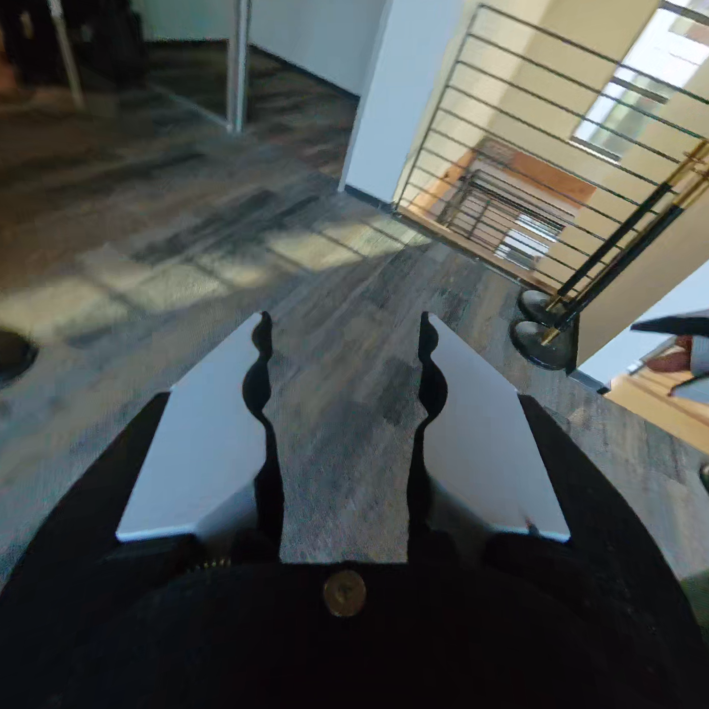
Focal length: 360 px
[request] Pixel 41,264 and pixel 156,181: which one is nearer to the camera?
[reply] Pixel 41,264.
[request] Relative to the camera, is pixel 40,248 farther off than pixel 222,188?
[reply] No.
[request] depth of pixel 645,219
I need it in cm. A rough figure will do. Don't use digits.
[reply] One hundred ninety centimetres.
